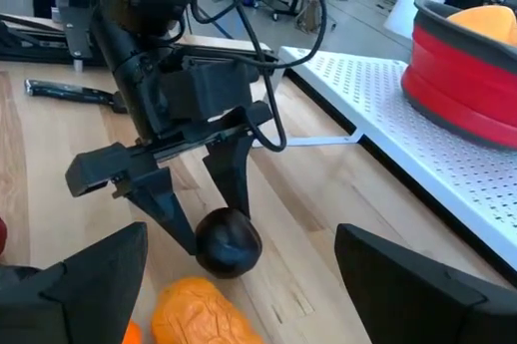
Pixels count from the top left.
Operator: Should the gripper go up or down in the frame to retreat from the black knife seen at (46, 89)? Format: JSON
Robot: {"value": "down"}
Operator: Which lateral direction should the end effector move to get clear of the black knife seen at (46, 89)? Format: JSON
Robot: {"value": "right"}
